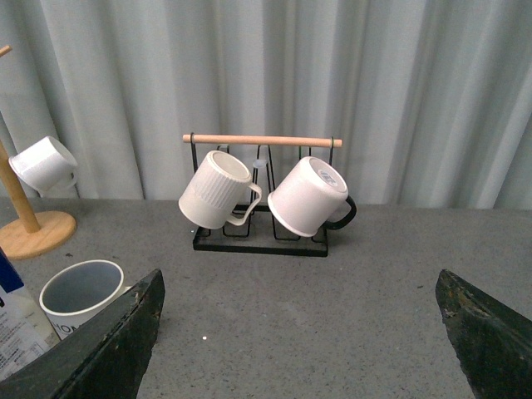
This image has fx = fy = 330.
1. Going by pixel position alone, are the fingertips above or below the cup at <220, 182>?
Below.
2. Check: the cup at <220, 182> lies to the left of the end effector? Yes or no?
Yes.
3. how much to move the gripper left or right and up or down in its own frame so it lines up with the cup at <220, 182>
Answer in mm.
74mm left; 139mm down.
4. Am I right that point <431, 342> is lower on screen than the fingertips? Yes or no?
Yes.
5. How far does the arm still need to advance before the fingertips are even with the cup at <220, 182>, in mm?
344mm.
